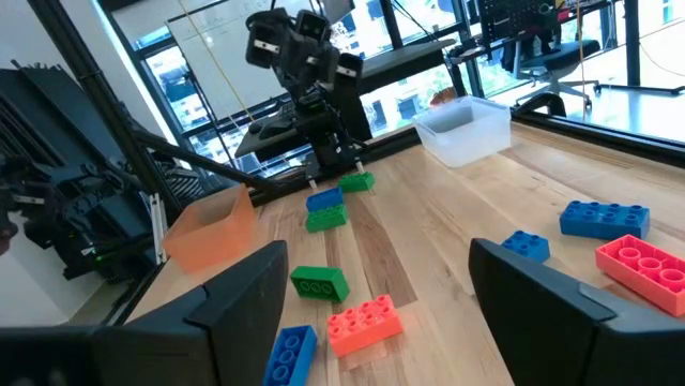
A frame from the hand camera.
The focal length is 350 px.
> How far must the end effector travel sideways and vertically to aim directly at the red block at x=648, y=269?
right by 21.3 cm, down by 8.7 cm
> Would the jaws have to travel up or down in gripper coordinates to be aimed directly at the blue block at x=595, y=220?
down
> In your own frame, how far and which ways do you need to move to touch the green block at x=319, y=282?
left by 4.3 cm, down by 16.9 cm, forward by 22.8 cm
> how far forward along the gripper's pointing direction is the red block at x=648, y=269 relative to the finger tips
12.5 cm
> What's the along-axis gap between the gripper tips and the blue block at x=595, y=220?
20.0 cm
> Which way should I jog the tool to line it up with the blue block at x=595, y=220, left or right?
right
